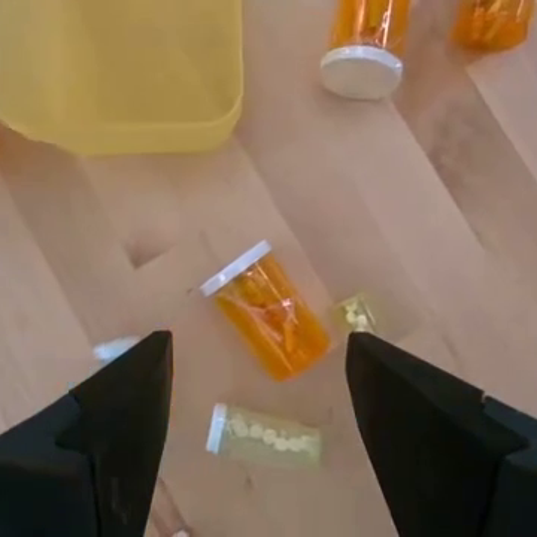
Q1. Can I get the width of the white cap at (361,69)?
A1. About 4.5 centimeters.

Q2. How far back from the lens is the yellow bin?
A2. The camera is 30.4 centimeters from the yellow bin.

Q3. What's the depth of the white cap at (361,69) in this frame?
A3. It's about 26.6 centimeters away.

